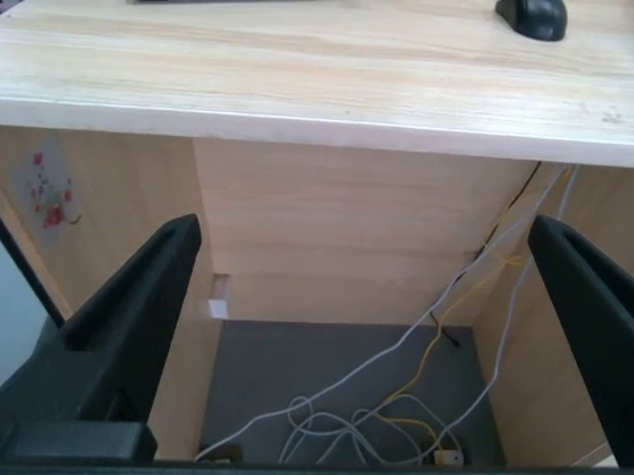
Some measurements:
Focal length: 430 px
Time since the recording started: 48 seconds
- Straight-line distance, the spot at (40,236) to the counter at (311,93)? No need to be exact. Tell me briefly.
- 25 centimetres or so.
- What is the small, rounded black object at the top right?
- A computer mouse
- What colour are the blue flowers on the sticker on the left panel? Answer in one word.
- Red
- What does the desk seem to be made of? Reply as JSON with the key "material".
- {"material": "wood"}
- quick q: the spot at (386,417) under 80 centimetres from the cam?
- no
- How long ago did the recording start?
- The recording started 48 seconds ago.
